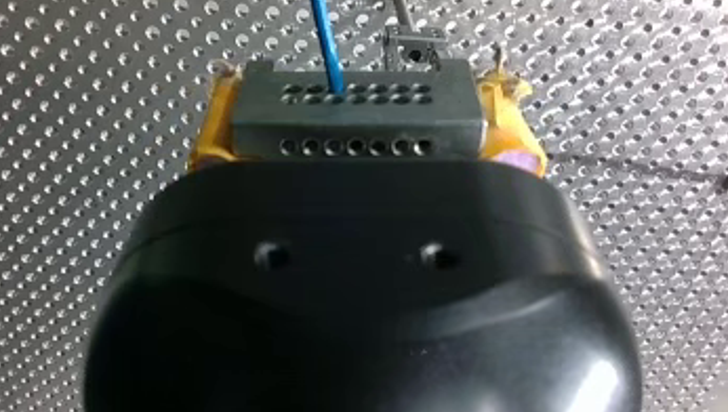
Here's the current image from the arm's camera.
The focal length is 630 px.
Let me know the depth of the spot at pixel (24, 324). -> Around 56 cm.
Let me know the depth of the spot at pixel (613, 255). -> Around 54 cm.
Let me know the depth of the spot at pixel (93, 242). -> Around 52 cm.
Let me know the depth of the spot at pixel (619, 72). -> Around 46 cm.
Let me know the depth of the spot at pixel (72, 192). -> Around 49 cm.
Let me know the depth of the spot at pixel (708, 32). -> Around 44 cm.
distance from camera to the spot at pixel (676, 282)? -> Around 56 cm.
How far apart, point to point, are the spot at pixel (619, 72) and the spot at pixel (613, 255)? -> Around 16 cm.
